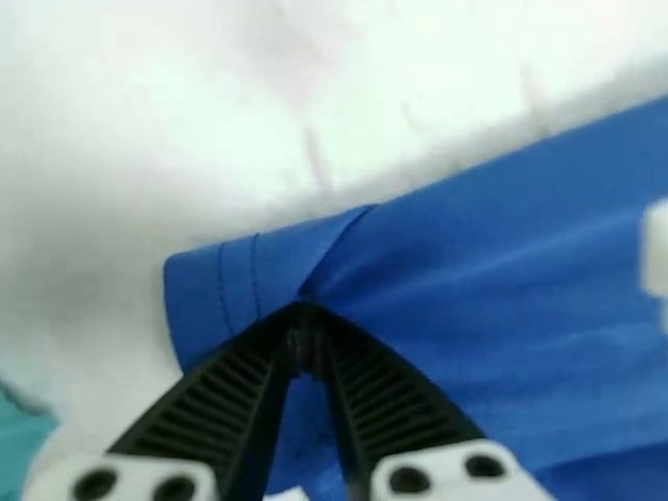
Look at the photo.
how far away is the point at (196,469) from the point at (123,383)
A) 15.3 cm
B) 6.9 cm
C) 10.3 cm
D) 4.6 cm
B)

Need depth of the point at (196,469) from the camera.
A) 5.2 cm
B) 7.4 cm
B)

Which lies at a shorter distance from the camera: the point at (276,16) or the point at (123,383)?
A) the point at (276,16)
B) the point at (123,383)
A)

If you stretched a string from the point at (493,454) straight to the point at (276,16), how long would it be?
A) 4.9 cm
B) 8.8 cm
B)

